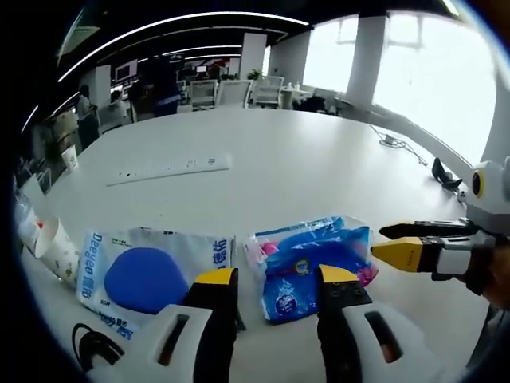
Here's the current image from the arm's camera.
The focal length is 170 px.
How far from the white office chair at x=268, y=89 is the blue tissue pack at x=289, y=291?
317.2 cm
